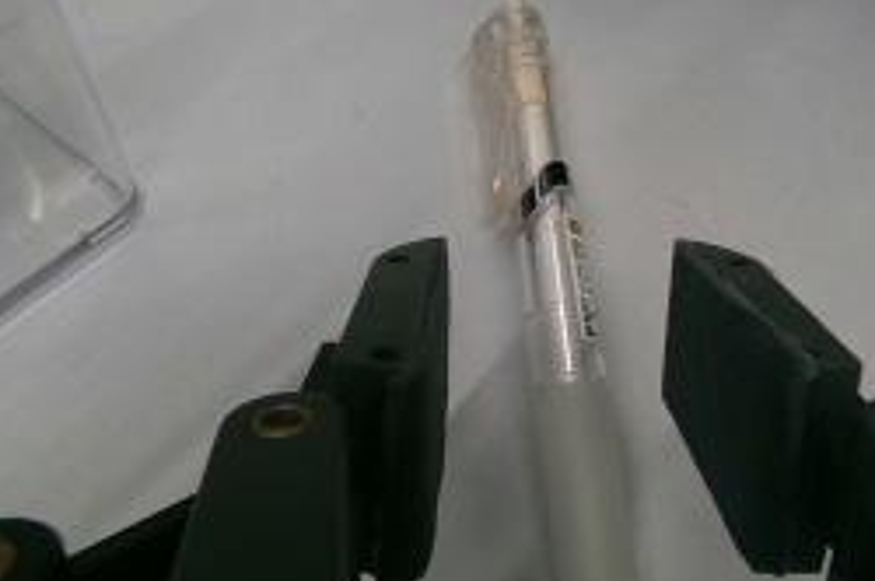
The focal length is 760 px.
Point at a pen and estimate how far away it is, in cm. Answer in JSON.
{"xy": [575, 432], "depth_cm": 10.2}
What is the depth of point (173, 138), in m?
0.142
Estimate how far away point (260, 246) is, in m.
0.131
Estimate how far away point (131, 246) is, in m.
0.128
